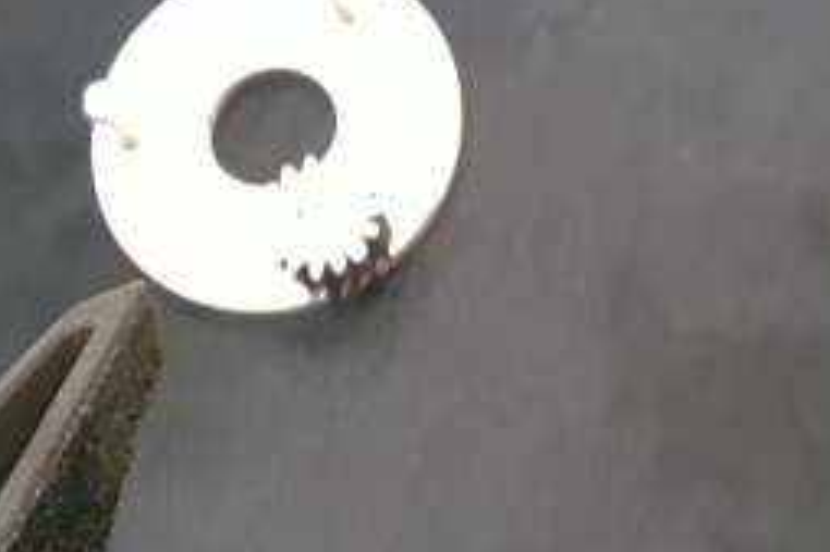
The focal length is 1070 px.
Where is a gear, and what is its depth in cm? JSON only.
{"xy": [334, 259], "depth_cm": 34.5}
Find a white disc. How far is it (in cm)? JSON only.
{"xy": [292, 14], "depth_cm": 39.2}
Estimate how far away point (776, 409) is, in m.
0.345
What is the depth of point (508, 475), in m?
0.352
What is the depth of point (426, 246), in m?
0.374
